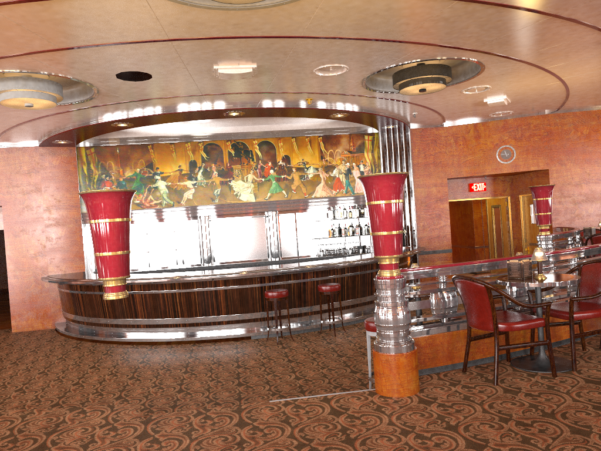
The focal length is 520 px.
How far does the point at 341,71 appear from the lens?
22.0 feet

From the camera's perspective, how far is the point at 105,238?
11.7 ft

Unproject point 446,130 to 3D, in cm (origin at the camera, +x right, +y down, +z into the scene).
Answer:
(313, -219, 1117)

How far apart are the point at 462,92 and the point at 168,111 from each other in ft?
15.2

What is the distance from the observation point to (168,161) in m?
10.7

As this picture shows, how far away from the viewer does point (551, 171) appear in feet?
34.6

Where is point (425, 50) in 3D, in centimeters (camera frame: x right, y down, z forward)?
(145, -211, 603)

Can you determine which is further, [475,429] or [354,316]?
[354,316]

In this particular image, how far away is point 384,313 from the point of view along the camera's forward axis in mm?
3807

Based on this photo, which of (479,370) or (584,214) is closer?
(479,370)

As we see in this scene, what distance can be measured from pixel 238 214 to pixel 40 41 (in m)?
6.39

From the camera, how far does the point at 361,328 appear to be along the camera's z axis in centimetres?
814

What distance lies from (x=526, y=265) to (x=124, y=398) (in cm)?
417

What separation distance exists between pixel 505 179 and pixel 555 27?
6.64 metres

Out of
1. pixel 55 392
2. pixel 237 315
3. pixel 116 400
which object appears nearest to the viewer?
pixel 116 400

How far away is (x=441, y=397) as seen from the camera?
3696 mm

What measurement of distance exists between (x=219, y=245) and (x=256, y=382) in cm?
566

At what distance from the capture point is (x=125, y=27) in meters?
4.77

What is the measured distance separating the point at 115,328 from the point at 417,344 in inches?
232

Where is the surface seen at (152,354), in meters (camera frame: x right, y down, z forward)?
(-2.09, 1.73, 7.35)

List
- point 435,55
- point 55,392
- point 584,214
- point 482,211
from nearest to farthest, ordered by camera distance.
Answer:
point 55,392 < point 435,55 < point 584,214 < point 482,211

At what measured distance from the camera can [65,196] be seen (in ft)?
33.8
